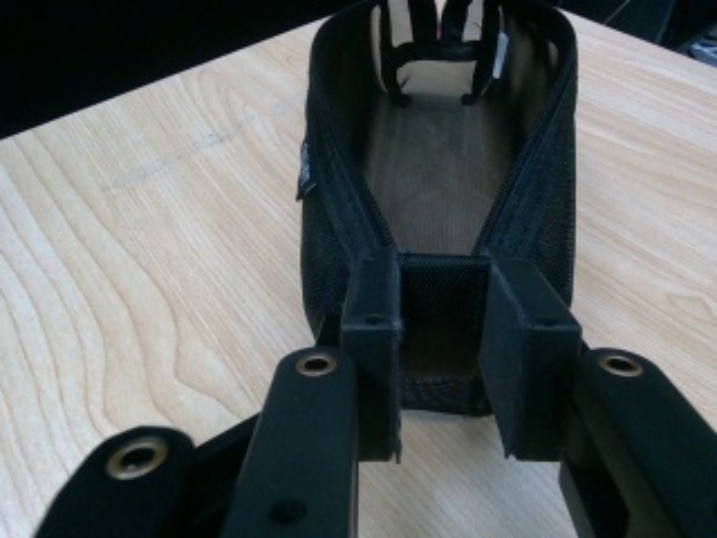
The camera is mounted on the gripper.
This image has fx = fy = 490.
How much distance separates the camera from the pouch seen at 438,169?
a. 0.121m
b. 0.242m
b. 0.242m

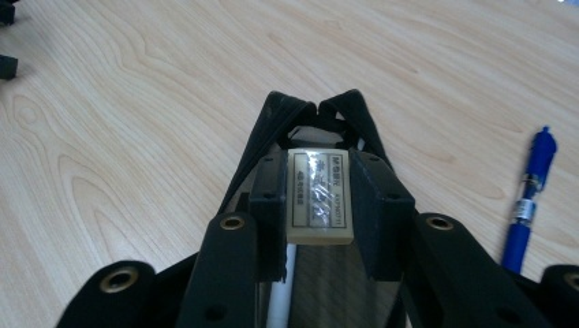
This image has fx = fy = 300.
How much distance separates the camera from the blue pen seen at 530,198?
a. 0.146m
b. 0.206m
b. 0.206m

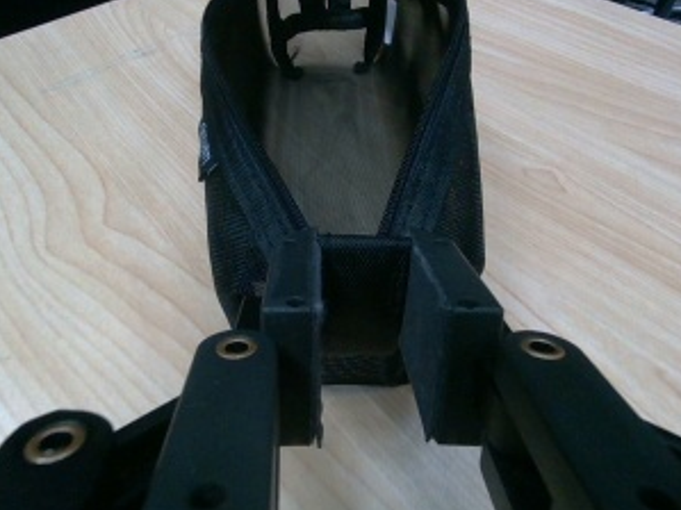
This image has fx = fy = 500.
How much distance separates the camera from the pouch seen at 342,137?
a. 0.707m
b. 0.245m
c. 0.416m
b. 0.245m

